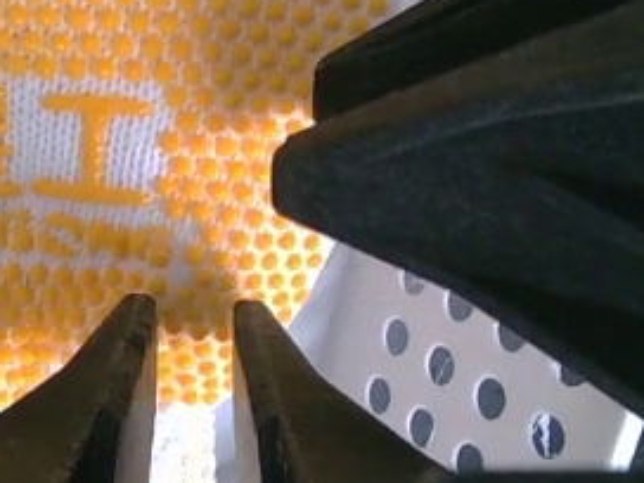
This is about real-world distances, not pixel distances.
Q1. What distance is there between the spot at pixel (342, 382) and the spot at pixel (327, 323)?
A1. 1.4 cm

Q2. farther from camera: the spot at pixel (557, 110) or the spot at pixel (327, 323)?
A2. the spot at pixel (327, 323)

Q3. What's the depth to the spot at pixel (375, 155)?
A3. 11.2 cm

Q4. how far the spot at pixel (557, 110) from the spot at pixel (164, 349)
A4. 8.6 cm

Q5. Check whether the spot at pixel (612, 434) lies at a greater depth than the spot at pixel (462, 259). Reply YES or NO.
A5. YES

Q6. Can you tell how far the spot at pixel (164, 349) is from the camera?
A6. 15.7 cm

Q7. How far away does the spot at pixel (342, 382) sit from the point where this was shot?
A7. 22.4 cm

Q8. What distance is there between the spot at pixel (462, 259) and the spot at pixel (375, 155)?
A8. 1.9 cm

